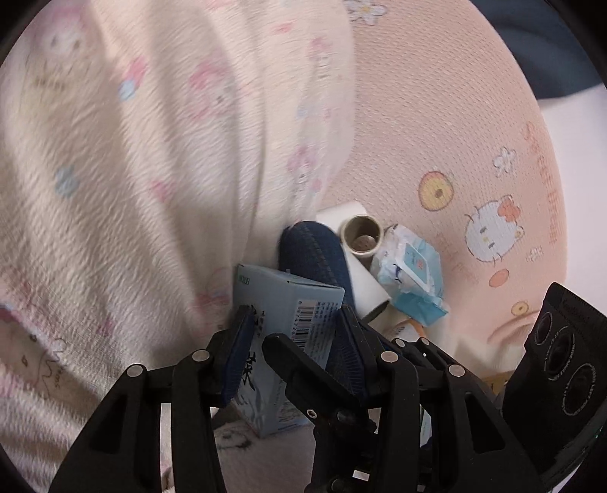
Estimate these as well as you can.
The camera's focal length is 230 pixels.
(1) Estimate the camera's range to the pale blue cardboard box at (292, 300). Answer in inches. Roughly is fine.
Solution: Approximately 4 in.
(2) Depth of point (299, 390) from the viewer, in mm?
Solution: Approximately 86 mm.
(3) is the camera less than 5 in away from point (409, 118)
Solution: Nope.
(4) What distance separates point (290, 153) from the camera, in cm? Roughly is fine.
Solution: Approximately 16 cm.
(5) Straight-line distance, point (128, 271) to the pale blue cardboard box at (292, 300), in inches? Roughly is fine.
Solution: Approximately 3 in.
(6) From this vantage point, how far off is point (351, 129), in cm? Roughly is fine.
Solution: Approximately 26 cm.
